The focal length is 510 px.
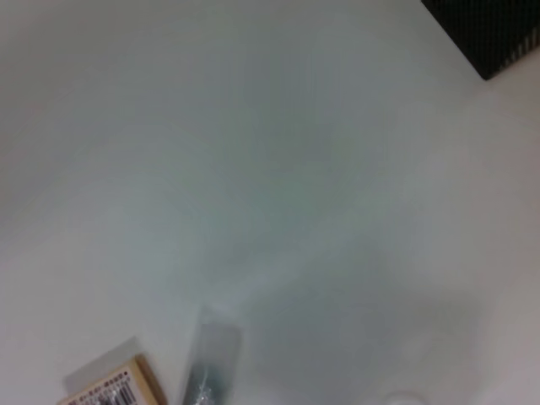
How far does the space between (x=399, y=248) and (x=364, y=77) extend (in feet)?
0.236

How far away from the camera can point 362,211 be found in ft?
0.662

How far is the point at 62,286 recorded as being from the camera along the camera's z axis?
20.0cm

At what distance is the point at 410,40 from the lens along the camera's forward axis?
0.214m

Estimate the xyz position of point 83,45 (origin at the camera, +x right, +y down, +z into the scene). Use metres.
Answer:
(-0.081, -0.067, 0.219)

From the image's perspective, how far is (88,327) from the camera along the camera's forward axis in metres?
0.197

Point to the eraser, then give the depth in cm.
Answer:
[114,389], 18.3 cm

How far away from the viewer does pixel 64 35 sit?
0.221 metres

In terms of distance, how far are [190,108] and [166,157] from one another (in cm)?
2.3

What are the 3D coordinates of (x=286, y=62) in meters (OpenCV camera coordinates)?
(0.005, -0.059, 0.215)

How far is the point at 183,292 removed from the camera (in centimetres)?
19.8

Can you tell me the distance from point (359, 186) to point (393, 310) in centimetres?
5.0

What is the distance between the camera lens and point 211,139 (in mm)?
209

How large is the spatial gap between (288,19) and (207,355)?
14.1cm

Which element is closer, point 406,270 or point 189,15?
point 406,270

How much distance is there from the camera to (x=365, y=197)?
20.3 centimetres
